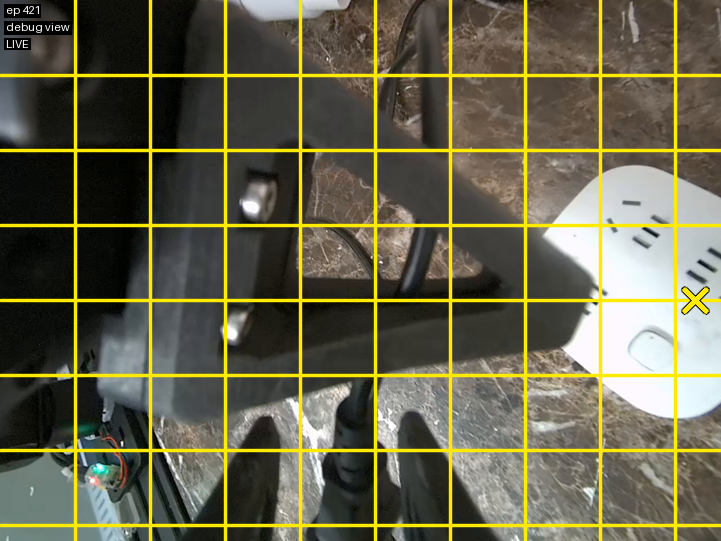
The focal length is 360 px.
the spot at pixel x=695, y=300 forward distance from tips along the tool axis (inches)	3.0
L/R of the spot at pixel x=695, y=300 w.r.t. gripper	right
